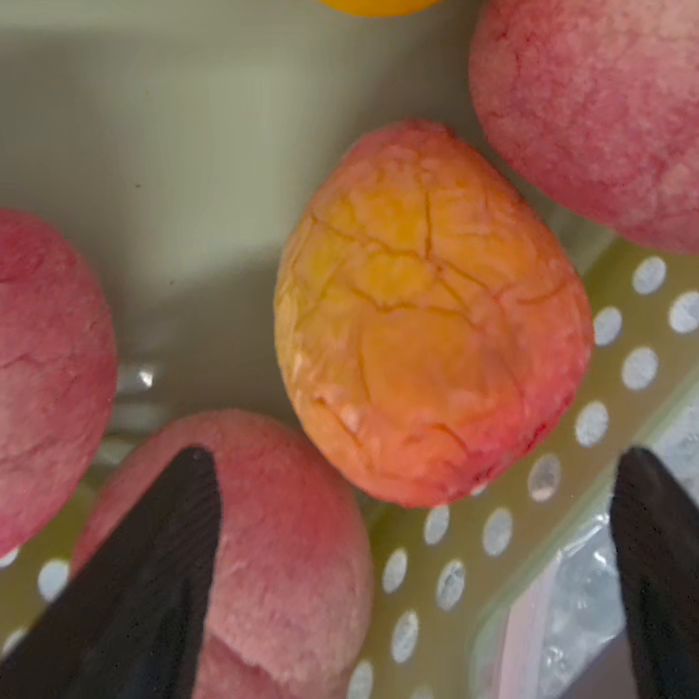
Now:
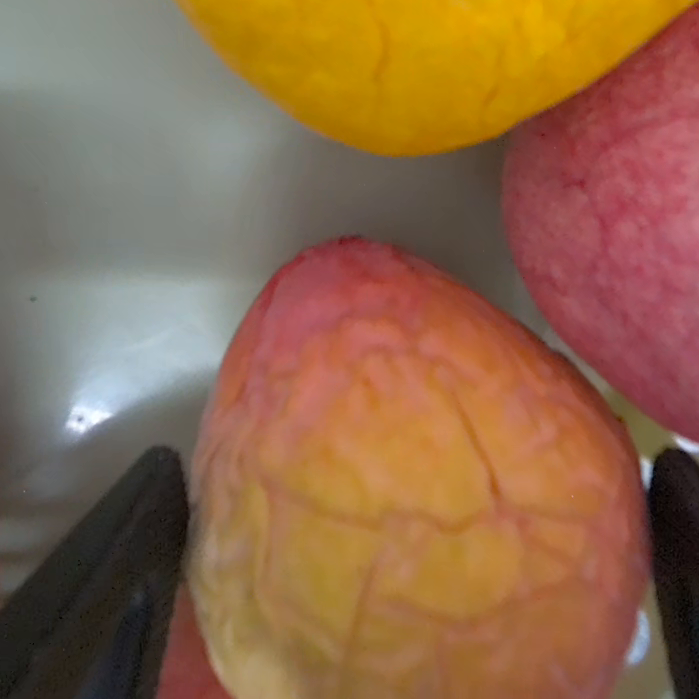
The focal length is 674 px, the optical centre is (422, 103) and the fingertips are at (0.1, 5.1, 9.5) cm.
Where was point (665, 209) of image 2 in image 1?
[551, 33]
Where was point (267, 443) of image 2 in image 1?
[318, 199]
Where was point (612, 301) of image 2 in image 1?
[526, 107]
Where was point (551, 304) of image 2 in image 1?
[496, 129]
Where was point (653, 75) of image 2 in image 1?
out of view
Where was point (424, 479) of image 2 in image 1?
[386, 220]
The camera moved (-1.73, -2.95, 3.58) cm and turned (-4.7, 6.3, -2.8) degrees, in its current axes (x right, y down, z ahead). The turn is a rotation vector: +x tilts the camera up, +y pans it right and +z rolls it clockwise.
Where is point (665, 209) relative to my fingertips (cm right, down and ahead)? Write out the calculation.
Match in image 1: (551, 33)
Lens distortion: small
Without the rotation = (551, 33) rotated by (4.7, -6.3, 2.8) degrees = (481, -17)
Disparity in y = -17 - 209 = -226 px
Pixels from centre = -17 - 103 = -120 px
Depth = (focal length * move down - pixels from centre * move ahead) / disparity = (674 * (-2.95) - (-120) * 3.58) / (-226) = (-1988.3 - (-429.6)) / (-226) = -1558.7 / (-226) = 6.9 cm
Right of the camera = (x - centre x) * depth / focal length = (665 - 422) * 6.9 / 674 = 2.5 cm
Down from the camera = (y - centre y) * depth / focal length = (209 - 103) * 6.9 / 674 = 1.1 cm
Offset = (right, down, depth) - fingertips = (2.5, 1.1, 6.9) - (0.1, 5.1, 9.5) = (2.4, -4.0, -2.6) cm
Between the fingers? no
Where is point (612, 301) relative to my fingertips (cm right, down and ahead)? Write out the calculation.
Match in image 1: (526, 107)
Lens distortion: small
Without the rotation = (526, 107) rotated by (4.7, -6.3, 2.8) degrees = (452, 55)
Disparity in y = 55 - 301 = -246 px
Pixels from centre = 55 - 103 = -48 px
Depth = (focal length * move down - pixels from centre * move ahead) / disparity = (674 * (-2.95) - (-48) * 3.58) / (-246) = (-1988.3 - (-171.84)) / (-246) = -1816.46 / (-246) = 7.4 cm
Right of the camera: about 2.1 cm
Down from the camera: about 2.0 cm
Offset = (right, down, depth) - fingertips = (2.1, 2.0, 7.4) - (0.1, 5.1, 9.5) = (2.0, -3.1, -2.1) cm
Between the fingers? no
